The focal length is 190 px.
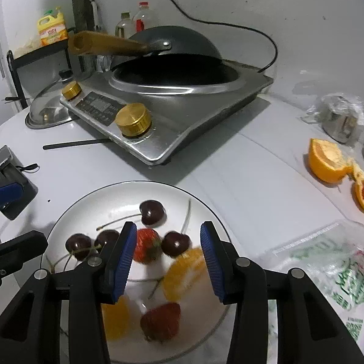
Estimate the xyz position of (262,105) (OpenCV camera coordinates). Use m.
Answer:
(0.211, -0.196, 0.431)

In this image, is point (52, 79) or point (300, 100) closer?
point (300, 100)

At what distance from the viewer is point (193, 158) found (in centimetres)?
28.7

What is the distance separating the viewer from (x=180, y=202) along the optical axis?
0.198 metres

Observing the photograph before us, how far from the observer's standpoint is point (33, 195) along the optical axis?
22.4 centimetres

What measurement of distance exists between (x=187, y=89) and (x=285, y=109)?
0.330 m

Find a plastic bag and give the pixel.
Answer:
(339, 266)

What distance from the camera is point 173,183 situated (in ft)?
0.824

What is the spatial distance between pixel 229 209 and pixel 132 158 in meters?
0.164

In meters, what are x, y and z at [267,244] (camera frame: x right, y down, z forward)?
(0.100, 0.072, 0.193)

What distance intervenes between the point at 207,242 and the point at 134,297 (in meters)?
0.103

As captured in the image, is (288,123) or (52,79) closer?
(288,123)

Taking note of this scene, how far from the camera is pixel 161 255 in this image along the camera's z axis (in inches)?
6.82

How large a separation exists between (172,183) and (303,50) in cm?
50.5

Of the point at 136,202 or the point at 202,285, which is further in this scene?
the point at 136,202

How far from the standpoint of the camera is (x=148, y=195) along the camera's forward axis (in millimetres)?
206

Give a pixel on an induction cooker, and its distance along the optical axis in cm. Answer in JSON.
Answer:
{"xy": [170, 114], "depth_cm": 22.3}

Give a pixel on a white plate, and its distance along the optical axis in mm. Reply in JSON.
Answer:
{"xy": [85, 208], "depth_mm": 188}

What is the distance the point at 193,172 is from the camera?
265mm

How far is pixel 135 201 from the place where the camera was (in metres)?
0.206
